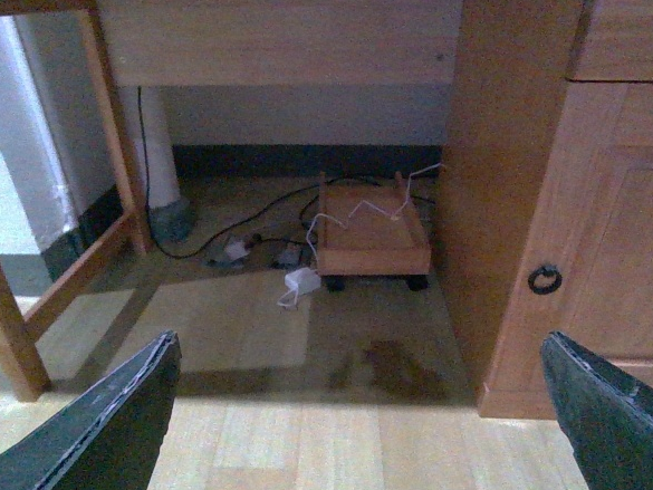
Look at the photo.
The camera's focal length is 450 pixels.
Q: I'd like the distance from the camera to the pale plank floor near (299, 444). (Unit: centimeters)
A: Around 68.3 centimetres.
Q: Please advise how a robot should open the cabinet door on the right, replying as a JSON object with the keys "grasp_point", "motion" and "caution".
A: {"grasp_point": "the dark ring on the front of the door", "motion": "hook or pinch the ring and pull gently, letting the door guide the path", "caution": "stop if the door resists, as it may be latched or may open in an unexpected direction"}
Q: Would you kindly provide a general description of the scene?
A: The photo shows the shaded space beneath a wooden desk or table, with a wooden cabinet at the right and a pale wooden floor. A low wooden tray-like stand rests on the floor towards the back, surrounded by loose black and white cables and small plugs or adapters. The dark tips of a gripper enter from the lower left and lower right.
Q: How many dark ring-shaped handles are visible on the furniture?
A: One handle
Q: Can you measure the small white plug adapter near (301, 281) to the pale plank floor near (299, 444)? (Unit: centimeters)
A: Around 40.1 centimetres.
